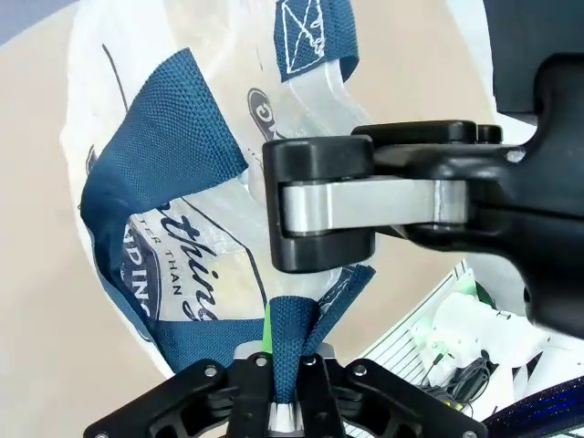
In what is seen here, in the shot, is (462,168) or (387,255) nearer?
(462,168)

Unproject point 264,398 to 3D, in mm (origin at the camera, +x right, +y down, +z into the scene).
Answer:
(-9, 44, 83)

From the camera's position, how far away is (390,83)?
1.539 ft

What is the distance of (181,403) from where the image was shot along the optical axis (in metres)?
0.08

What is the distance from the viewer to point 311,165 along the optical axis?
3.10 inches

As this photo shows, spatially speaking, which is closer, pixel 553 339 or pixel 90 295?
pixel 90 295

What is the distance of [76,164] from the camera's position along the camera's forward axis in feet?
0.99

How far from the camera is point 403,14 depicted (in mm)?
472

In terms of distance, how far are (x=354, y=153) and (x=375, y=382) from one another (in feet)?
0.22

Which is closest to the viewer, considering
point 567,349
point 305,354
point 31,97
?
point 305,354

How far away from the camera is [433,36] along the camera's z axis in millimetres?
509

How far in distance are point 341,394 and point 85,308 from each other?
0.35 meters

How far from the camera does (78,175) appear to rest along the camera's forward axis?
1.002 ft

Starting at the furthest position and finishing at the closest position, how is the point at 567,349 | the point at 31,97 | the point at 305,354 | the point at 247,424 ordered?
the point at 567,349 > the point at 31,97 > the point at 305,354 > the point at 247,424

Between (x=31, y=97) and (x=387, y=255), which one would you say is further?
(x=387, y=255)

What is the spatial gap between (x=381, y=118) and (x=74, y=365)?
546 mm

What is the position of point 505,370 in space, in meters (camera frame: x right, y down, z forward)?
(0.677, 0.437, 0.872)

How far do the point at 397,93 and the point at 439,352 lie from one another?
1.986ft

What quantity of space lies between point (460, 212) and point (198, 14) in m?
0.42

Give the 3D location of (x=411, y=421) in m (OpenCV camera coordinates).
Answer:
(0.030, 0.049, 0.074)

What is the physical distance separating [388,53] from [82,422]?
27.93 inches

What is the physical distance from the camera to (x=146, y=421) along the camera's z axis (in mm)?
71

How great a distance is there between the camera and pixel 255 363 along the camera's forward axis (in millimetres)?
101
